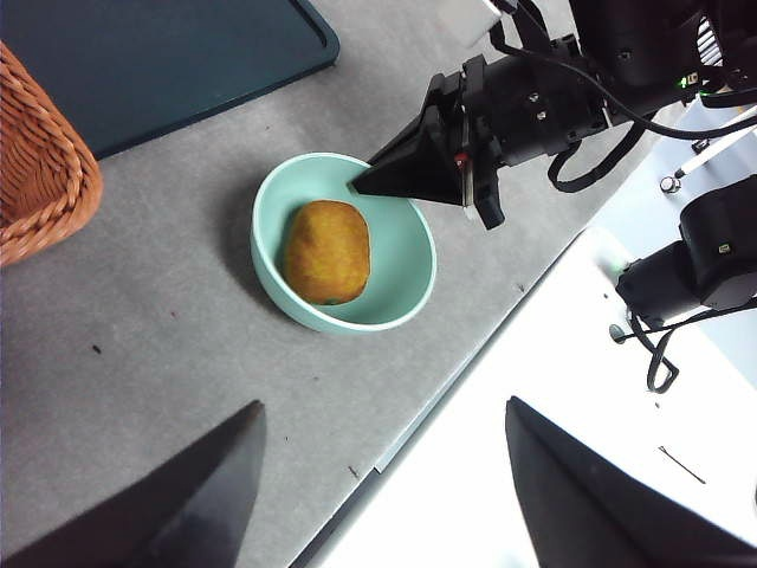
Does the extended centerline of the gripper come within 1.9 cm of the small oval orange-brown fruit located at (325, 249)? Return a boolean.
False

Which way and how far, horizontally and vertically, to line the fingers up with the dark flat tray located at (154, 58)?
16.2 cm to the left, 8.7 cm up

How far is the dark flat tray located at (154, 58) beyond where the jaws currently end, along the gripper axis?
29.8 cm

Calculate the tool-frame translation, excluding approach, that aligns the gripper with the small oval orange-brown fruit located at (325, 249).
3.8 cm to the left, 2.2 cm down

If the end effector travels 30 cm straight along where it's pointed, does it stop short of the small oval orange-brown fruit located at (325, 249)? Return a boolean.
False

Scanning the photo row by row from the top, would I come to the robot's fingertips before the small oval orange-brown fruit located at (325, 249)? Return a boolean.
False

